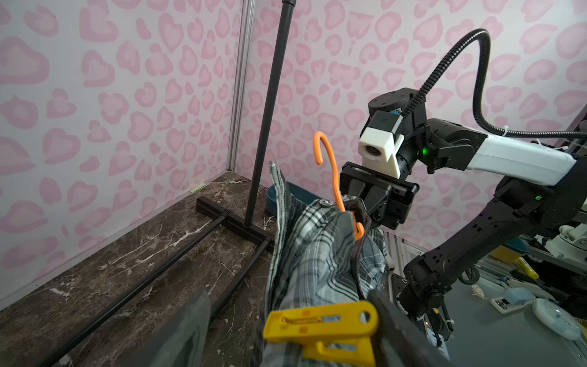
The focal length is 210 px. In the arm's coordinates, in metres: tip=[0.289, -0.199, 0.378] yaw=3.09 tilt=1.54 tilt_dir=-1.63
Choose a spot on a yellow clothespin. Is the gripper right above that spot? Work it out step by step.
Yellow clothespin: at (302, 326)
Where the gripper would land: (282, 313)
Error right in the picture ≈ 0.007 m
Error up in the picture ≈ -0.009 m
Picture right, in the arm's axes = (cos(yaw), sin(yaw)) = (cos(3.09), sin(3.09)) = (-0.999, 0.052)
Picture up, in the arm's axes = (-sin(yaw), cos(yaw)) = (-0.052, -0.999)
Move = error right * picture right + error up * picture up = 0.007 * (-0.999, 0.052) + (-0.009) * (-0.052, -0.999) = (-0.007, 0.009) m
Target = tip + move = (0.289, -0.199) + (-0.007, 0.009) = (0.282, -0.190) m
Length of the move = sqrt((-0.007)^2 + 0.009^2) = 0.011 m
Lined up (within 0.02 m)? 0.011 < 0.02, so yes
